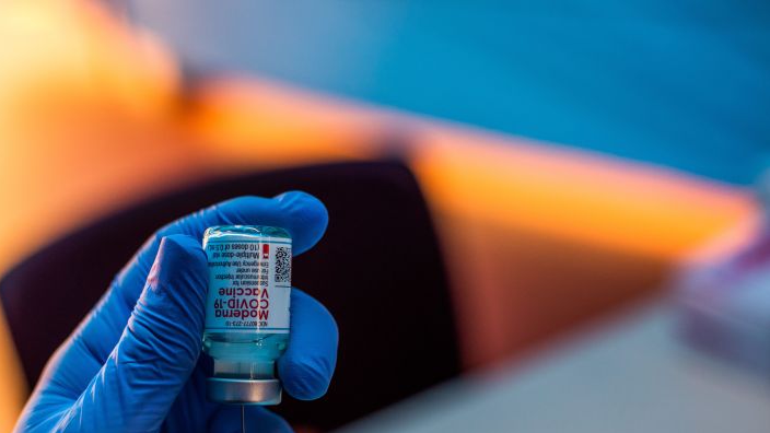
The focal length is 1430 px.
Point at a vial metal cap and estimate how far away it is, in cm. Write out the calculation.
Pixel: (244, 390)
Edge pixels: (206, 389), (280, 393)
Apparent span = sqrt((280 - 206)^2 + (393 - 389)^2) = 74 px
Actual span: about 2.0 cm
Distance from the camera = focal length * actual span / apparent span = 1430 * 2.0 / 74 = 38.6 cm
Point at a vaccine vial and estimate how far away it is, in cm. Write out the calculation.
Pixel: (246, 311)
Edge pixels: (244, 402), (248, 225)
Apparent span = sqrt((248 - 244)^2 + (402 - 225)^2) = 177 px
Actual span: about 4.7 cm
Distance from the camera = focal length * actual span / apparent span = 1430 * 4.7 / 177 = 38.0 cm
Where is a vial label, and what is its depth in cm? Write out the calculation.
Pixel: (248, 284)
Edge pixels: (248, 330), (249, 240)
Apparent span = sqrt((249 - 248)^2 + (330 - 240)^2) = 90 px
Actual span: about 2.4 cm
Distance from the camera = focal length * actual span / apparent span = 1430 * 2.4 / 90 = 38.1 cm
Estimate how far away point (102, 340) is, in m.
0.429
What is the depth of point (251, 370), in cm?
38.8
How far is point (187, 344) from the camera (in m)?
0.391
